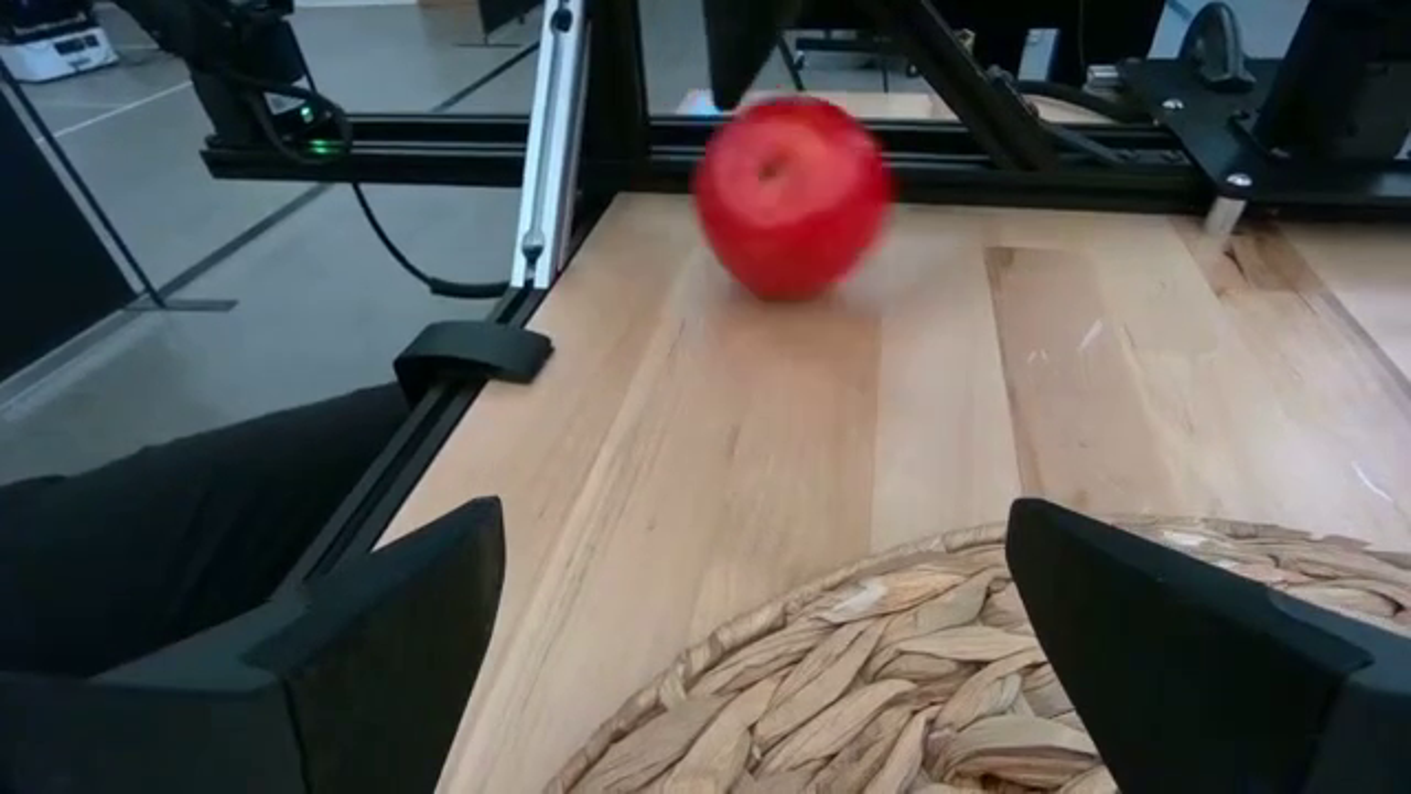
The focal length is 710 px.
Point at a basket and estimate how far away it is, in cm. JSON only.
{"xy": [874, 687], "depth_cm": 16.6}
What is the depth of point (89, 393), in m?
1.62
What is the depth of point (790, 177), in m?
0.27
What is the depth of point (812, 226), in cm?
27.5
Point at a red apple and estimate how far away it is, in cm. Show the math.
Location: (790, 186)
Endpoints: (721, 263), (860, 124)
Apparent span = √((860 − 721)² + (263 − 124)²) = 197 px
True span ≈ 7.7 cm
Distance from the camera = focal length × true span / apparent span = 710 × 7.7 / 197 = 27.8 cm
